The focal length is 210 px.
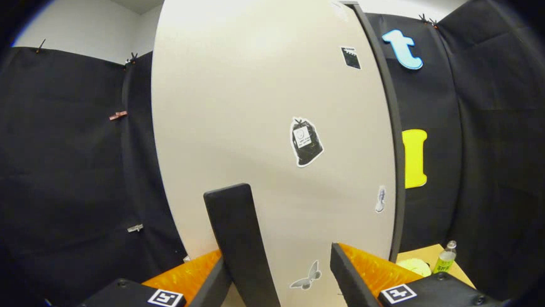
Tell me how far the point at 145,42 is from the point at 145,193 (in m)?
1.014

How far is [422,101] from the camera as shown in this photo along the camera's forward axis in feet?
2.361

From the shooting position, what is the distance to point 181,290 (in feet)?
0.246

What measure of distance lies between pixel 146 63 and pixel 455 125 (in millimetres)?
1581

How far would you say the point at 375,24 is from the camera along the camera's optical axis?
0.764 m

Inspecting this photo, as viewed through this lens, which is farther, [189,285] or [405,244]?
[405,244]

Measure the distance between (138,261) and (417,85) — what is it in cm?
165.2

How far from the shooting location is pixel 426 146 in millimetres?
726

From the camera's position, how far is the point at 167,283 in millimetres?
79

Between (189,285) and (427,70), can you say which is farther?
(427,70)

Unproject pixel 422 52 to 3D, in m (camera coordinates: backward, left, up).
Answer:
(-0.685, -0.718, 0.582)

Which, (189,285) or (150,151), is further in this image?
(150,151)

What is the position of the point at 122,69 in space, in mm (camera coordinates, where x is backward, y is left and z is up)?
(-868, 880, 568)

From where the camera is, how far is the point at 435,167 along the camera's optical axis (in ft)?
2.324

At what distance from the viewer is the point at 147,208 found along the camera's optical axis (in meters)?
0.826

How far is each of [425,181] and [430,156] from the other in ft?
0.439

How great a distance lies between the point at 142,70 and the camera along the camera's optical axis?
866 mm
